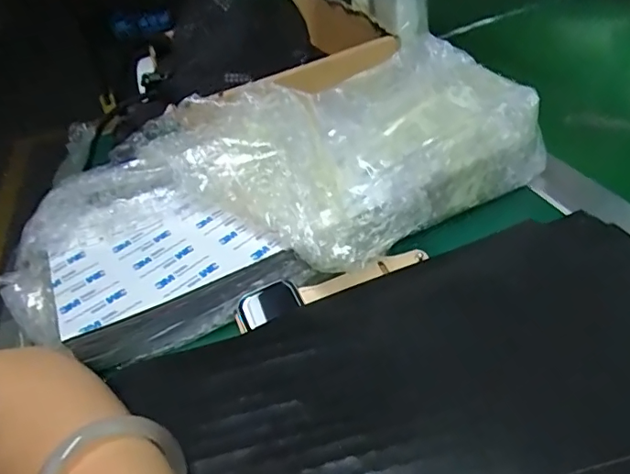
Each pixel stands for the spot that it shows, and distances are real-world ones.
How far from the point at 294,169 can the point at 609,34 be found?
79.7 centimetres

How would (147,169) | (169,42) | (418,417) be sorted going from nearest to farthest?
1. (418,417)
2. (147,169)
3. (169,42)

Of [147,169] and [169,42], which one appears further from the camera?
[169,42]

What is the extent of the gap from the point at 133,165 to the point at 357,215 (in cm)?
16.8

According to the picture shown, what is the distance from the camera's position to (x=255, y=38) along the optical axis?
0.43m

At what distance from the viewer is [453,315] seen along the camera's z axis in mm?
311

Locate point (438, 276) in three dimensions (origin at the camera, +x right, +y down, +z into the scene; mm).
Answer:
(78, 25, 326)

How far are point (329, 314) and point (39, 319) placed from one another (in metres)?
0.19

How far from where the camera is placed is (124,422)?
0.705ft

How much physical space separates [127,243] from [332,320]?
151 millimetres

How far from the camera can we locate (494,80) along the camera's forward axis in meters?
0.37

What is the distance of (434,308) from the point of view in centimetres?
31.3

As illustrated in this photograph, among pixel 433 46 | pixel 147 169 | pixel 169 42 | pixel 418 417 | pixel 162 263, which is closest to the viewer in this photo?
pixel 418 417

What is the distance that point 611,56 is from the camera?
88.5 centimetres

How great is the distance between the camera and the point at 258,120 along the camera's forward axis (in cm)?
37.3

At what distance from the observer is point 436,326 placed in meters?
0.31

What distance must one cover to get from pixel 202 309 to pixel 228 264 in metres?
0.03

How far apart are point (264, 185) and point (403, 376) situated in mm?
149

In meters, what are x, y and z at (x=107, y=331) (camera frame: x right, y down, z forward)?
(-0.121, 0.055, 0.294)

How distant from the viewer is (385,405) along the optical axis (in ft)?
0.95

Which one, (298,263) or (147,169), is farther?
(147,169)

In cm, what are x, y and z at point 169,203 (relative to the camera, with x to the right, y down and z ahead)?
(-10.6, -2.4, 37.0)

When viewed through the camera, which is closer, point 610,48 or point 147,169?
point 147,169
